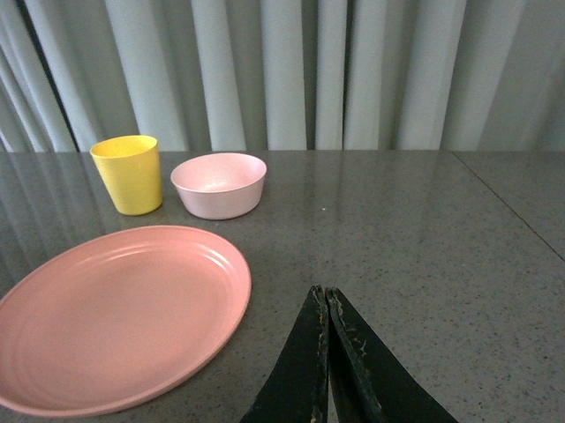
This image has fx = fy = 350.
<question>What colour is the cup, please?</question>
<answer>Yellow</answer>
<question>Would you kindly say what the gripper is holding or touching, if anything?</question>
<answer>The gripper does not appear to be holding or touching anything.</answer>
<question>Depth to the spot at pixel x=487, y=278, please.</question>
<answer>13.3 inches</answer>
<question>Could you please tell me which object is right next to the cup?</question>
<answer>The small bowl</answer>
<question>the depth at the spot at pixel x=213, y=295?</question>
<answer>12.3 inches</answer>
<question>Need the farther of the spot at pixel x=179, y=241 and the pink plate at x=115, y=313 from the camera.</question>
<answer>the spot at pixel x=179, y=241</answer>
